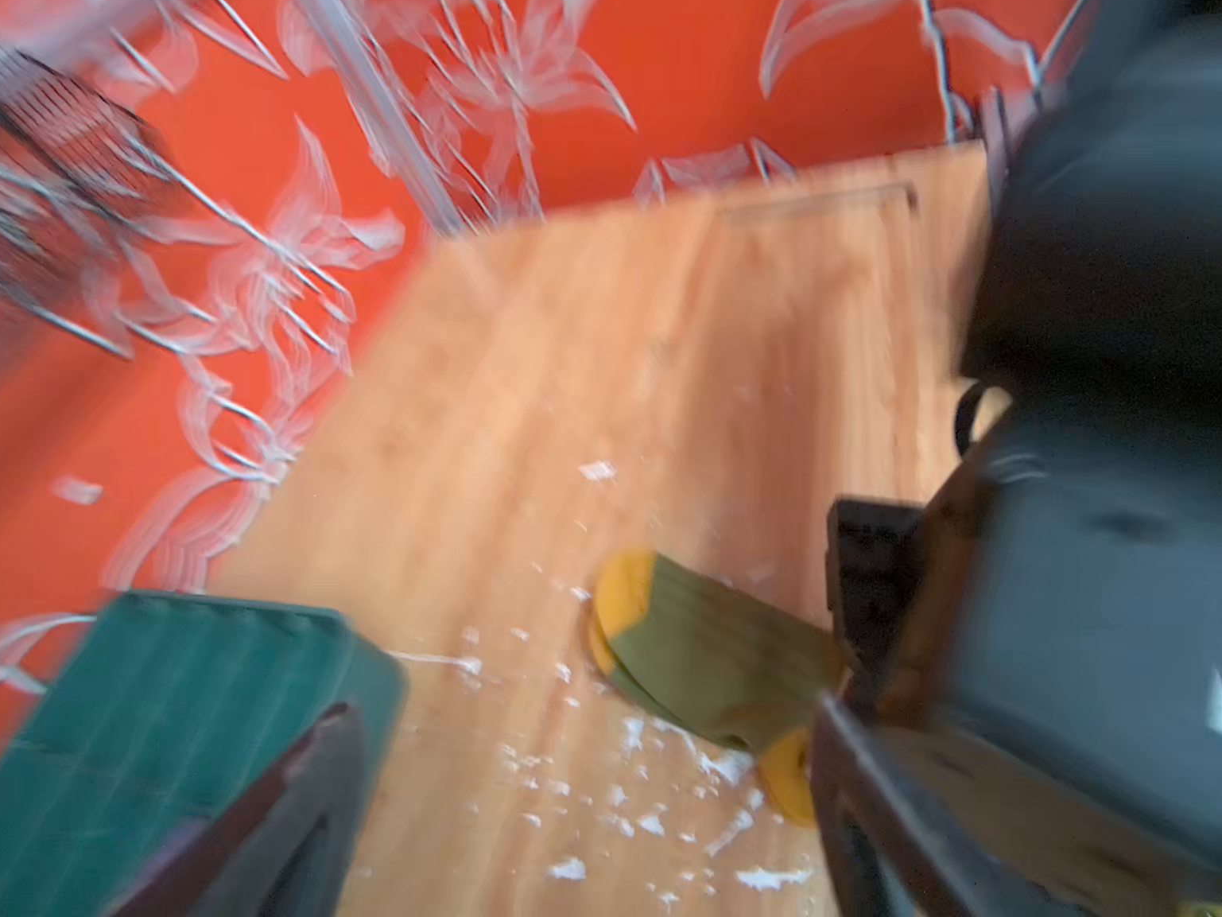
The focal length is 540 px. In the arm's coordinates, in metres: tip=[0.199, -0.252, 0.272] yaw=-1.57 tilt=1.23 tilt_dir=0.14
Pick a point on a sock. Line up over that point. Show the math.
Sock: pixel (704, 648)
Going straight down, the gripper lands at: (765, 866)
Error right in the picture: about -0.012 m
Error up in the picture: about 0.103 m
Picture right, in the arm's axes = (cos(yaw), sin(yaw)) = (cos(-1.57), sin(-1.57)) = (0.001, -1.000)
Picture up, in the arm's axes = (-sin(yaw), cos(yaw)) = (1.000, 0.001)
Move = error right * picture right + error up * picture up = -0.012 * (0.001, -1.000) + 0.103 * (1.000, 0.001) = (0.103, 0.012) m
Goal = tip + move = (0.199, -0.252) + (0.103, 0.012) = (0.302, -0.240) m
Length of the move = sqrt(0.103^2 + 0.012^2) = 0.104 m
Lined up before moving (within 0.02 m)? 0.104 >= 0.02, so no
